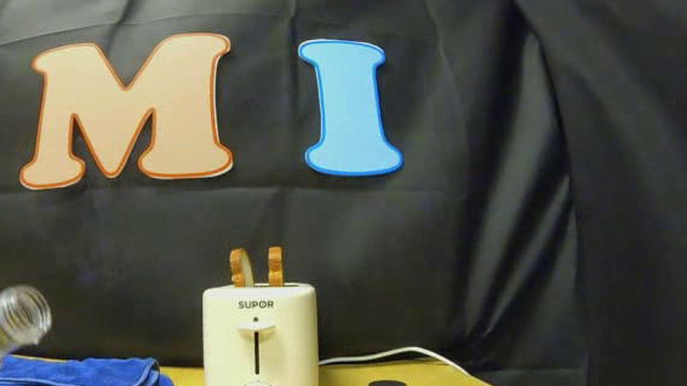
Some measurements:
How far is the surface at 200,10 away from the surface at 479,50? 0.579 m or so.
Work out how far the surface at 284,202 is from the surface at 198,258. Around 0.177 m.
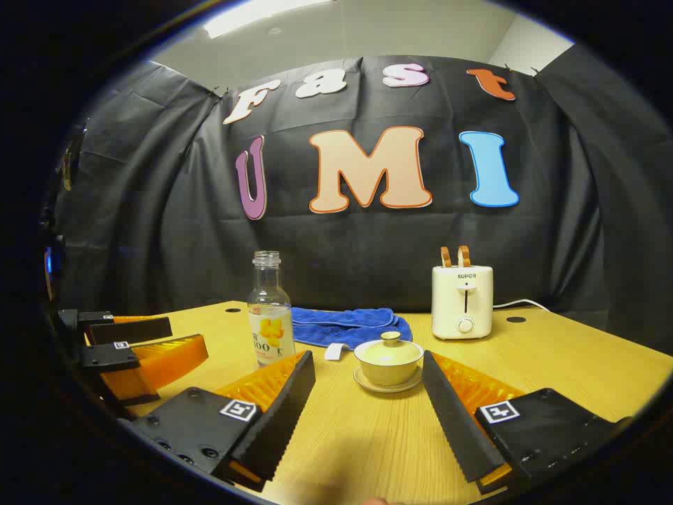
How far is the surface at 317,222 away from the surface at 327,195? 0.103 m or so.
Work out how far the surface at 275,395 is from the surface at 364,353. Around 0.195 m.
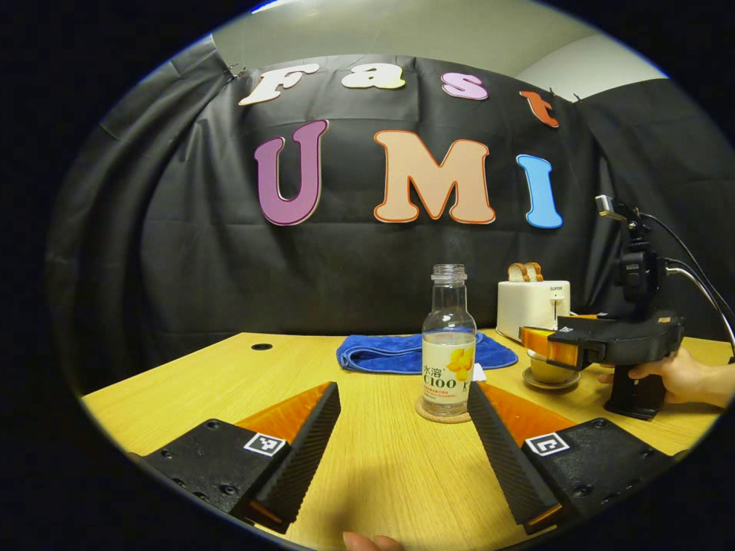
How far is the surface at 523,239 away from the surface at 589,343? 0.585 m or so.
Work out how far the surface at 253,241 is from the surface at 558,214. Around 0.987 m.
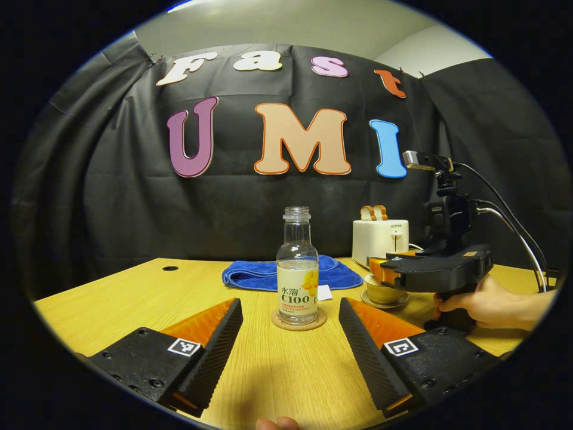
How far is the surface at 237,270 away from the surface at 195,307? 0.164 m or so.
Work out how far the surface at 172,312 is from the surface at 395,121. Around 1.100 m.
